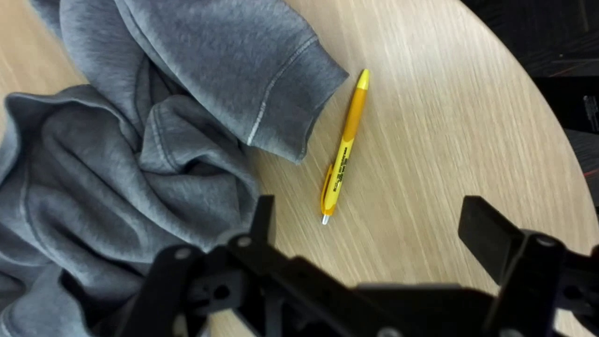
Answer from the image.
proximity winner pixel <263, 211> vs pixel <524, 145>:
Pixel <263, 211>.
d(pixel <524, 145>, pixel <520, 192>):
4 cm.
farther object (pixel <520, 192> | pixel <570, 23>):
Pixel <570, 23>.
